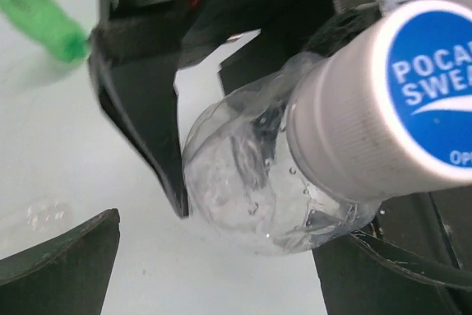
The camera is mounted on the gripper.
1. If an object sitting exactly at the photo's centre swapped places with the cap @ [382, 117], which way would that object move, left or right? Return JSON.
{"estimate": "right"}
2. One person says the cap @ [382, 117] is left of the green bottle @ [34, 12] in the camera view; another says right. Which word did the mistaken person use: right or left? Return JSON.
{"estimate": "left"}
3. Suppose the green bottle @ [34, 12] and a cup placed at the exact middle of the image trade positions. Which way does the cup travel, right or left? Return JSON.
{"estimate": "left"}
4. With focus locked on the green bottle @ [34, 12], does the cap @ [382, 117] sit behind the focus or in front of the focus? Return JSON.
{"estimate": "in front of the focus"}
